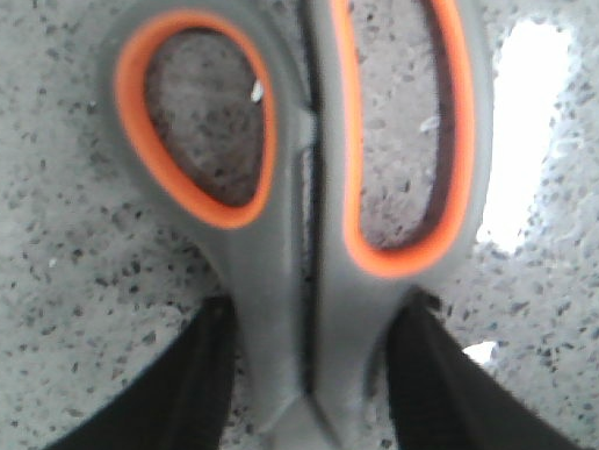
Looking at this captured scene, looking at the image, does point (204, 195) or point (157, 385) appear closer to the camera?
point (157, 385)

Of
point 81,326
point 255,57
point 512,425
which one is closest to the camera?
point 512,425

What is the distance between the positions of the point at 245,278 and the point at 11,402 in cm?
6.5

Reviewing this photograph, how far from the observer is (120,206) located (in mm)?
126

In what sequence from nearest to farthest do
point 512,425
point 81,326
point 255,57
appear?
point 512,425, point 255,57, point 81,326

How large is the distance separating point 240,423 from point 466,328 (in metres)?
0.055

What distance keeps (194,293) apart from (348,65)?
6.0 cm

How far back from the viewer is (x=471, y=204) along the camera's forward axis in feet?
0.374

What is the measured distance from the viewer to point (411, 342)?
0.103 m

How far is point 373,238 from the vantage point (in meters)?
0.124

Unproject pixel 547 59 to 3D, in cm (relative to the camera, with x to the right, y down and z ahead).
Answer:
(5.0, -3.3, 11.3)

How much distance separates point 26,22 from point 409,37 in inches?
3.14

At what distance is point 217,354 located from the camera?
0.095 meters

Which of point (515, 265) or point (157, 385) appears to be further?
point (515, 265)

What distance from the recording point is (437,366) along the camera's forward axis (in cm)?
9.0

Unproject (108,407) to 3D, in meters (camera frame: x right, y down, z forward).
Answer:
(-0.025, 0.024, 0.079)

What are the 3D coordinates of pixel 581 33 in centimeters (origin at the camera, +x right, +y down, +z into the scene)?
(5.6, -3.8, 11.1)

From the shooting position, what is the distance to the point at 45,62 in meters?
0.121

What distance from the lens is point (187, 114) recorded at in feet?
0.397

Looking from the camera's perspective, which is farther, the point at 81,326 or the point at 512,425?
the point at 81,326

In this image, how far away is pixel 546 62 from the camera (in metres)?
0.113

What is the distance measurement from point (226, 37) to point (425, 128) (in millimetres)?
45

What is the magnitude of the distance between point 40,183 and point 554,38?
0.367 feet
